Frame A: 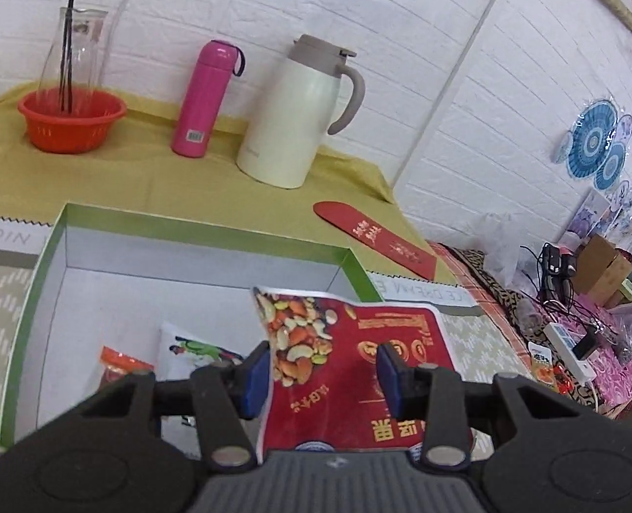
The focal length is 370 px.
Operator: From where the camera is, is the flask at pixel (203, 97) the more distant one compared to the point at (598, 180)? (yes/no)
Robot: no
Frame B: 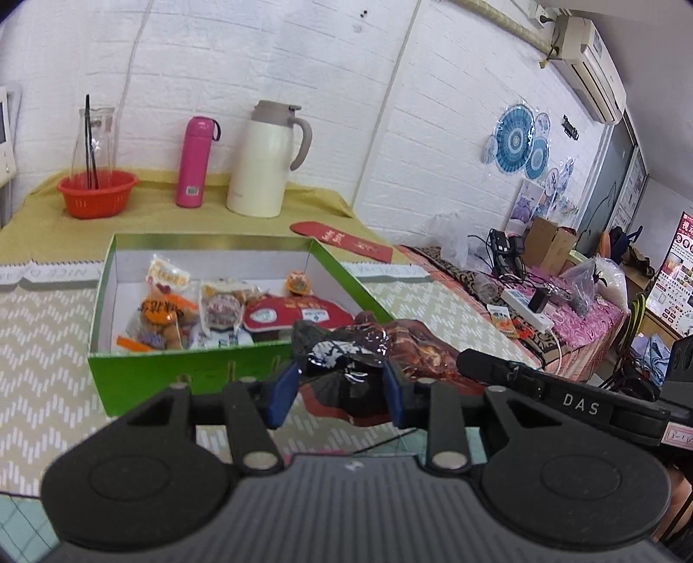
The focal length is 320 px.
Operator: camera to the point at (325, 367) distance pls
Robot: 16.2 cm
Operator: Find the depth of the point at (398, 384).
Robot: 11.3 cm
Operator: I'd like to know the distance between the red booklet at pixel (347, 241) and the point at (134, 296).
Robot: 46.0 cm
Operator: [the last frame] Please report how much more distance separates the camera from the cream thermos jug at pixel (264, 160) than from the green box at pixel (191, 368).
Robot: 41.9 cm
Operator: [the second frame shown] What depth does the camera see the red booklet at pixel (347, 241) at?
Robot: 69.3 cm
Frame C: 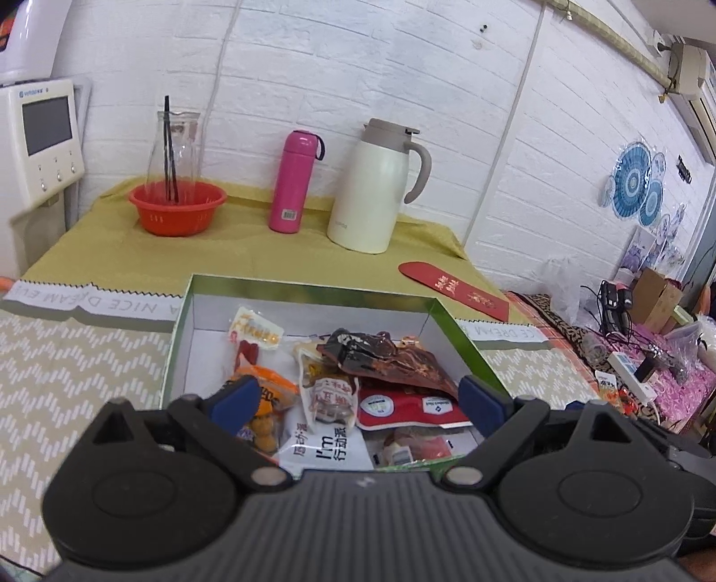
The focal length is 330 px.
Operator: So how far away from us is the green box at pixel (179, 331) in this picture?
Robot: 23.6 cm
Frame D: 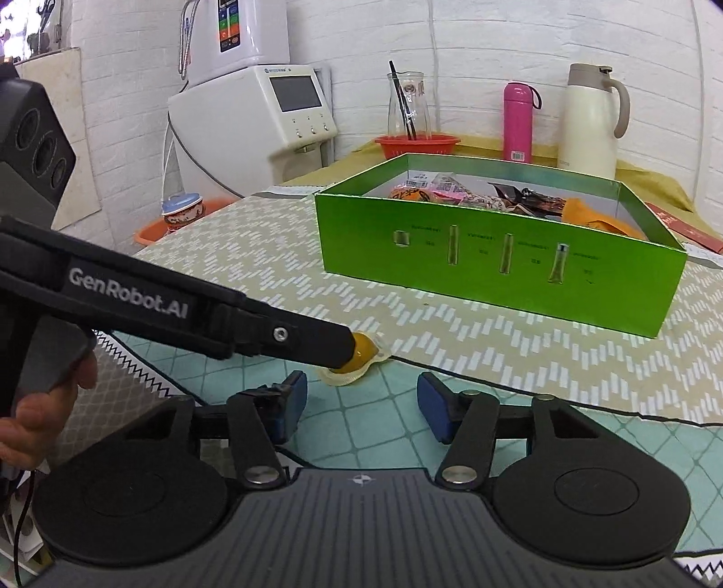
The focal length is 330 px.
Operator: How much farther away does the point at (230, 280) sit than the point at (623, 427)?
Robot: 16.7 cm
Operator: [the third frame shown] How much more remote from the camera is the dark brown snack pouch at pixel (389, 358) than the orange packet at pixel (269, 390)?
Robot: 8.6 cm
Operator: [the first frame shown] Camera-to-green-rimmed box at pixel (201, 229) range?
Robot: 30.4 cm
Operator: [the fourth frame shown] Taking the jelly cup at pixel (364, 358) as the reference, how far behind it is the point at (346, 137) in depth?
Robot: 67.4 cm
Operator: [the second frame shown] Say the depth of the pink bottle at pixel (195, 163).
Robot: 58.1 cm
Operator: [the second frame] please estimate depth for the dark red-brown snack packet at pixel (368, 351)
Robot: 17.2 cm
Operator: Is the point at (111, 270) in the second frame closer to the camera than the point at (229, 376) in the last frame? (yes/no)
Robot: no
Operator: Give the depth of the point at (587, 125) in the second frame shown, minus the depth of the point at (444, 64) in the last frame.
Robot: 74.2 cm
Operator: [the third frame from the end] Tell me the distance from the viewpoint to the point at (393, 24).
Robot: 66.5 cm
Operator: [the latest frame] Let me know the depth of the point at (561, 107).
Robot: 56.4 cm
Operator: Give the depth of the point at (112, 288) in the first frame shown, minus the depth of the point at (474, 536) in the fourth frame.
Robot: 24.8 cm
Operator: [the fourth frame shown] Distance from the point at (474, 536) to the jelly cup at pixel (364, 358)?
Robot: 14.4 cm
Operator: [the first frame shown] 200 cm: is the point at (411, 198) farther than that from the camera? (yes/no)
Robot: no
